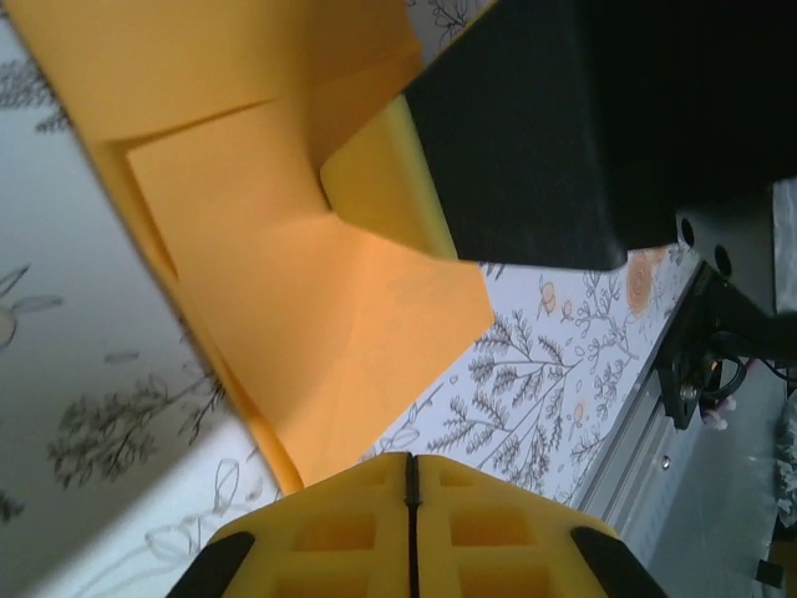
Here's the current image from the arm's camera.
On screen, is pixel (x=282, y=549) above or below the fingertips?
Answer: Pixel (x=282, y=549) appears below the fingertips in the picture.
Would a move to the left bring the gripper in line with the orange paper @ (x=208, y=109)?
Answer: Yep.
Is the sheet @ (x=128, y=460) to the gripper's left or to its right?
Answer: Left, as far as I can tell.
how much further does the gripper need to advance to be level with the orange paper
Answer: Roughly 0.040 m ahead of the tips.
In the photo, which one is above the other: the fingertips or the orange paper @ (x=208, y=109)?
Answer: The orange paper @ (x=208, y=109) appears above the fingertips in the photo.
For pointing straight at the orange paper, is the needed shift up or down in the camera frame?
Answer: Move up in the image.
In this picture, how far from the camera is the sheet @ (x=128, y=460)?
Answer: Maybe 0.097 m.
